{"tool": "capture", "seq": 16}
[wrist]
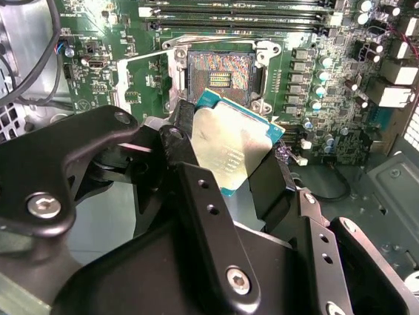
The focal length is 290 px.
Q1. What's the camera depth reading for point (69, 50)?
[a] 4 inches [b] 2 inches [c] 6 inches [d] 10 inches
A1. [d]

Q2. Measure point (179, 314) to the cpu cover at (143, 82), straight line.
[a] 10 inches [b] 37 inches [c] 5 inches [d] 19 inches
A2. [a]

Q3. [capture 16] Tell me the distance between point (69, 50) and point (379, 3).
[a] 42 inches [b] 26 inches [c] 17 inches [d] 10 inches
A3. [d]

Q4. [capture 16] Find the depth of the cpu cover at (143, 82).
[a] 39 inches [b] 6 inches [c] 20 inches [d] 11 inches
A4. [d]

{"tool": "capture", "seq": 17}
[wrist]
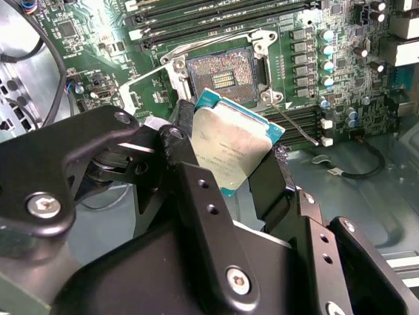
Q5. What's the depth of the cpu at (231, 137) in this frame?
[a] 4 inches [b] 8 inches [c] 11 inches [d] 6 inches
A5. [d]

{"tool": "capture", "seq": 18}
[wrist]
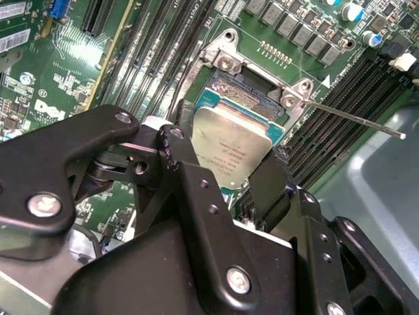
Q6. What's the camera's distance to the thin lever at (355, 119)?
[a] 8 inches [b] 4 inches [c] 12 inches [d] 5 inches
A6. [d]

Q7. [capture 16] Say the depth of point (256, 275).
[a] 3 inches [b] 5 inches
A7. [a]

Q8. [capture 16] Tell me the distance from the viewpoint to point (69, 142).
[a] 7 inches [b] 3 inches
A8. [b]

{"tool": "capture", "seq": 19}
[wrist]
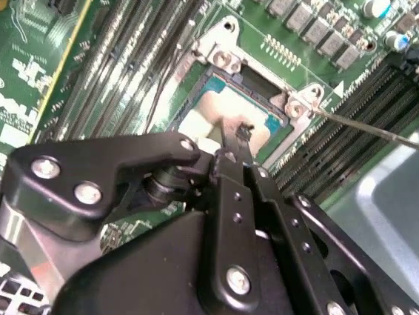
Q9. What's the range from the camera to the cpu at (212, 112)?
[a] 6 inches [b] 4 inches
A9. [a]

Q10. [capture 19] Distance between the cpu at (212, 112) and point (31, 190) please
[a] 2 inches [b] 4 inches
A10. [b]

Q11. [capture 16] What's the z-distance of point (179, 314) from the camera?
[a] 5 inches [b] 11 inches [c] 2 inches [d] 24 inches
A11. [c]

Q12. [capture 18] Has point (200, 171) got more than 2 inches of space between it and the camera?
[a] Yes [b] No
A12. [a]

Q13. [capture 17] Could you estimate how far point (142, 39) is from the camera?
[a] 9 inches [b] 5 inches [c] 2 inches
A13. [a]

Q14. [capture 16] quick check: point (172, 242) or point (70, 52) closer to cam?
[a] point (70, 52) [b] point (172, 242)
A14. [b]

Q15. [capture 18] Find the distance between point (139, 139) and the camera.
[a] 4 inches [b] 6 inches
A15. [a]

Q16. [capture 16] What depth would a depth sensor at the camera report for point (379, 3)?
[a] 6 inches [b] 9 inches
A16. [b]

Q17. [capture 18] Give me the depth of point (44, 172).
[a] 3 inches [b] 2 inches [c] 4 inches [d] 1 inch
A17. [a]

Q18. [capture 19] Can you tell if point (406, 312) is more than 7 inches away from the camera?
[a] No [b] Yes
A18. [a]

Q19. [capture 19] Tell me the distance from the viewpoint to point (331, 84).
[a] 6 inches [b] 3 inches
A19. [a]

